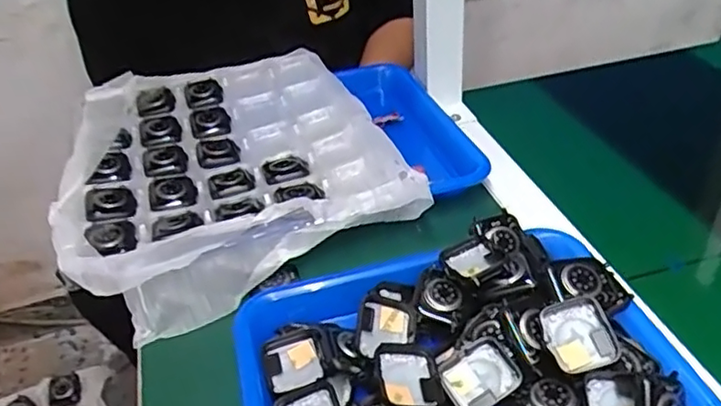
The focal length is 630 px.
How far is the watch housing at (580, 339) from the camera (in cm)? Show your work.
Edges: (567, 299), (590, 371)
Physical span ≈ 4.4 cm
Span in pixels = √((590 - 567)² + (371 - 299)²) = 76 px
Distance = focal length · physical span / span in pixels = 630 · 4.4 / 76 = 36.5 cm
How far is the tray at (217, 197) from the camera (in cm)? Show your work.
Edges: (56, 256), (362, 102)
Physical span ≈ 32.1 cm
Span in pixels = √((362 - 56)² + (256 - 102)²) = 343 px
Distance = focal length · physical span / span in pixels = 630 · 32.1 / 343 = 59.0 cm
